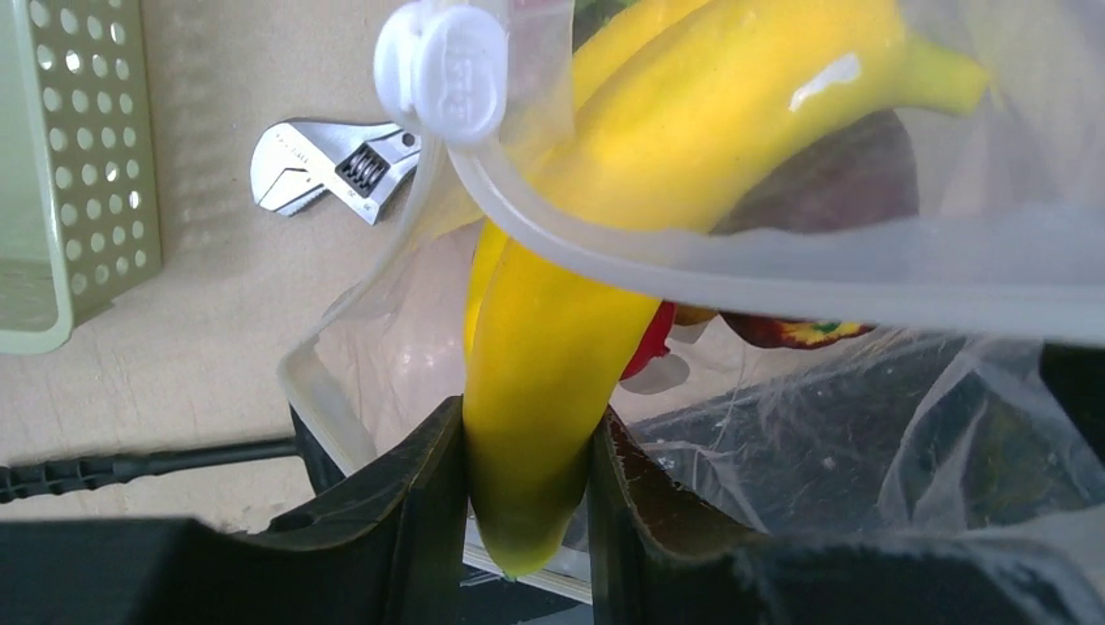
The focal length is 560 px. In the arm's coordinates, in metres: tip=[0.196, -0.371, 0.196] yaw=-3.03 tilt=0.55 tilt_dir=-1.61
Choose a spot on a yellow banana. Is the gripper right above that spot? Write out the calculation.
Yellow banana: at (746, 78)
Going straight down, the gripper lands at: (532, 407)
Gap right in the image ≈ 0.033 m
Gap up in the image ≈ 0.077 m
Image right, in the arm's axes = (cos(yaw), sin(yaw)) = (cos(-3.03), sin(-3.03)) = (-0.994, -0.111)
Image up, in the arm's axes = (-sin(yaw), cos(yaw)) = (0.111, -0.994)
Move = gap right * image right + gap up * image up = 0.033 * (-0.994, -0.111) + 0.077 * (0.111, -0.994) = (-0.024, -0.080) m
Goal = tip + move = (0.196, -0.371) + (-0.024, -0.080) = (0.172, -0.451) m
Distance to move = sqrt((-0.024)^2 + (-0.080)^2) = 0.084 m
Lined up (within 0.02 m)? 0.084 >= 0.02, so no
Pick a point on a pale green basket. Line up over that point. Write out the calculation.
Pale green basket: at (78, 201)
Going straight down, the gripper lands at: (532, 407)
Gap right in the image ≈ -0.183 m
Gap up in the image ≈ 0.044 m
Image right, in the arm's axes = (cos(yaw), sin(yaw)) = (cos(-3.03), sin(-3.03)) = (-0.994, -0.111)
Image up, in the arm's axes = (-sin(yaw), cos(yaw)) = (0.111, -0.994)
Move = gap right * image right + gap up * image up = -0.183 * (-0.994, -0.111) + 0.044 * (0.111, -0.994) = (0.187, -0.023) m
Goal = tip + move = (0.196, -0.371) + (0.187, -0.023) = (0.383, -0.394) m
Distance to move = sqrt(0.187^2 + (-0.023)^2) = 0.188 m
Lined up before moving (within 0.02 m)? 0.188 >= 0.02, so no
